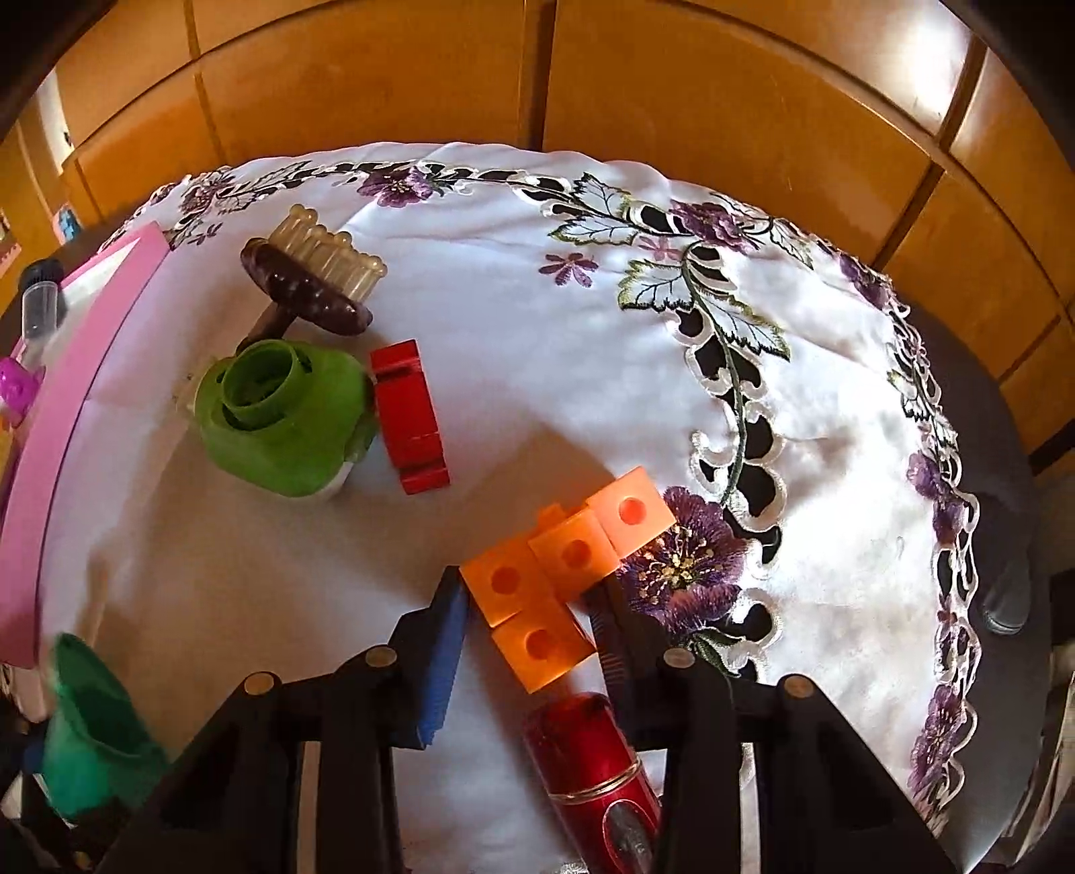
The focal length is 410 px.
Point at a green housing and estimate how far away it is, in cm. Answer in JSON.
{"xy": [283, 417], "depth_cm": 10.3}
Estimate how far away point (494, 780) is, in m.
0.095
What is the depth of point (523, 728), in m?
0.094
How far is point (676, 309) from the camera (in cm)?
18.3
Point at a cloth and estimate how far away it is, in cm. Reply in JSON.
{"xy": [504, 283], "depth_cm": 18.0}
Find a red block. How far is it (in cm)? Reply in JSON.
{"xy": [408, 417], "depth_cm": 11.3}
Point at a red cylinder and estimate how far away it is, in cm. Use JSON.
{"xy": [592, 760], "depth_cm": 8.2}
